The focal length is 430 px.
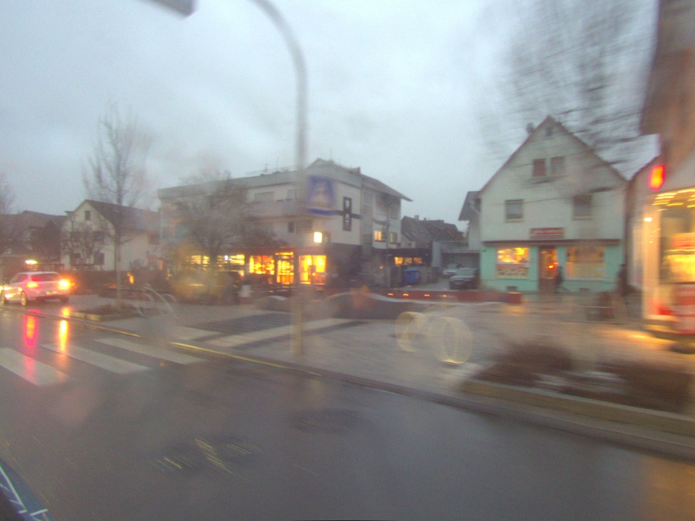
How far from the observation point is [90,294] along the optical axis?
26028mm

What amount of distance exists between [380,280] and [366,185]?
25050 millimetres

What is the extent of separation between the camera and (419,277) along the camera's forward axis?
36944 millimetres

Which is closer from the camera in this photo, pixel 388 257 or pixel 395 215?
pixel 388 257

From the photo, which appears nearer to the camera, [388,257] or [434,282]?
[434,282]

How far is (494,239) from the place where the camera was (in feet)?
95.0

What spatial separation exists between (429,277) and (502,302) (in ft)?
65.0

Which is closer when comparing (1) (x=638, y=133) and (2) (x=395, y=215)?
(1) (x=638, y=133)

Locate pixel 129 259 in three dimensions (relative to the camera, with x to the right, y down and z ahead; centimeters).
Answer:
(-2746, -13, 5465)

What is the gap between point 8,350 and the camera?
8.55m

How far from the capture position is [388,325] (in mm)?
11125

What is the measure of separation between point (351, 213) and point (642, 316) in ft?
34.9

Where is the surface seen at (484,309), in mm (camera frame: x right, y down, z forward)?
(5313, 1859, 16777)

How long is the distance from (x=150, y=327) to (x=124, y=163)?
5850mm

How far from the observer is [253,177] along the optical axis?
4147 cm

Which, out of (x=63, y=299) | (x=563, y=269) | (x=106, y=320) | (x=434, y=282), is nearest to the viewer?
(x=106, y=320)

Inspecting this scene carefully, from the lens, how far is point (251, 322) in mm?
12013

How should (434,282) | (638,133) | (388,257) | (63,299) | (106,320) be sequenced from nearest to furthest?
1. (638,133)
2. (106,320)
3. (63,299)
4. (434,282)
5. (388,257)

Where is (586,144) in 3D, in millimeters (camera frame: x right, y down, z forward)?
(2913, -1377, 5282)

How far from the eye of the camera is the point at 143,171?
14.8m

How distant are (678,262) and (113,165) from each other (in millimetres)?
15985

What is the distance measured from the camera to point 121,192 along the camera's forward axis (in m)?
14.2

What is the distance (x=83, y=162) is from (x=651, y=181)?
28.2 meters
